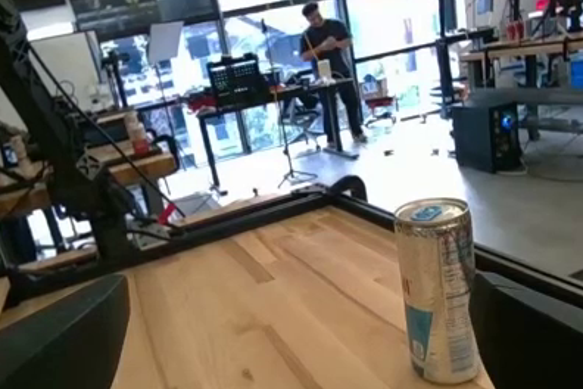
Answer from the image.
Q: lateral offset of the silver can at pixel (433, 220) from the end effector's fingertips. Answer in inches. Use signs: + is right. 4.1
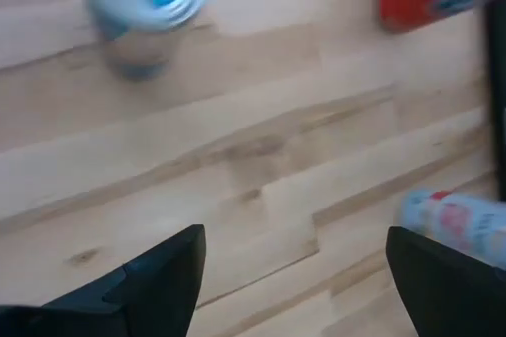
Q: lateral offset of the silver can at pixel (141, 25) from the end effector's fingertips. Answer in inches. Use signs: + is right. -2.4
